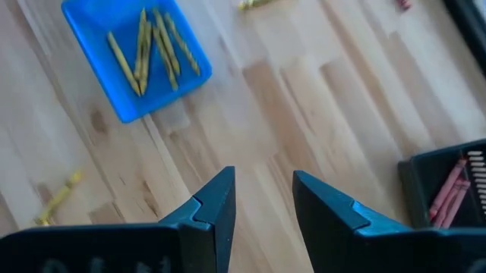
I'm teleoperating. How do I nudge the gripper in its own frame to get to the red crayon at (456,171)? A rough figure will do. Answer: Measured from the fingertips in the gripper's own frame, the red crayon at (456,171) lies 25 cm right, 9 cm down and 18 cm forward.
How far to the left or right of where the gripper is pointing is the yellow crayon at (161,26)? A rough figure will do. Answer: Roughly 12 cm left for the yellow crayon at (161,26).
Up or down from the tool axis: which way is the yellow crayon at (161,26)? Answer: To aim directly at the yellow crayon at (161,26), the end effector must shift, in its own frame, up.
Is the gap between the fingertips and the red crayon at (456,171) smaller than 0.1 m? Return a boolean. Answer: False
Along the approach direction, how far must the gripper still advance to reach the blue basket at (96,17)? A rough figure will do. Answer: The blue basket at (96,17) is 24 cm ahead.
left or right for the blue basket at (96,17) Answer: The answer is left.
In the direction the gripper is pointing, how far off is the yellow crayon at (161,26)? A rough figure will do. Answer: 25 cm from the fingertips.
